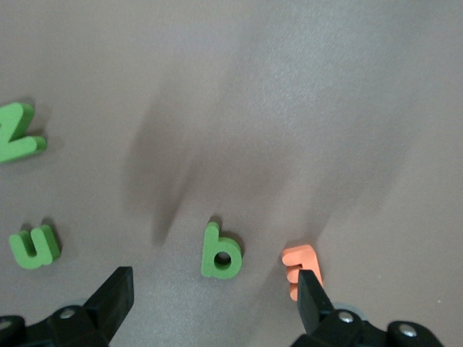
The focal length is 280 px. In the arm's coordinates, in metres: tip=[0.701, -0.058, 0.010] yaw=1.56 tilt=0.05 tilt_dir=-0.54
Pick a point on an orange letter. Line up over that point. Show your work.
Orange letter: at (307, 256)
Going straight down, the gripper lands at: (217, 276)
Error right in the image: about 0.055 m
Error up in the image: about 0.012 m
Image right, in the arm's axes = (cos(yaw), sin(yaw)) = (cos(1.56), sin(1.56)) = (0.011, 1.000)
Image up, in the arm's axes = (-sin(yaw), cos(yaw)) = (-1.000, 0.011)
Move = error right * image right + error up * image up = 0.055 * (0.011, 1.000) + 0.012 * (-1.000, 0.011) = (-0.011, 0.055) m
Goal = tip + move = (0.701, -0.058) + (-0.011, 0.055) = (0.690, -0.003) m
Distance to move = sqrt((-0.011)^2 + 0.055^2) = 0.056 m
Lined up already (within 0.02 m)? 0.056 >= 0.02, so no
